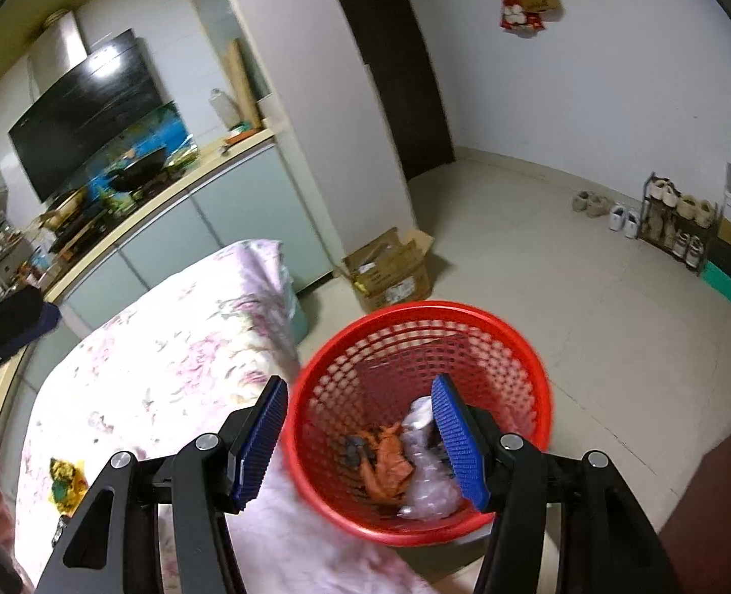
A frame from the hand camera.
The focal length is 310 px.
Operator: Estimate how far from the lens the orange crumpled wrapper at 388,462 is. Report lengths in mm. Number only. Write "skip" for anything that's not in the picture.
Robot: 259
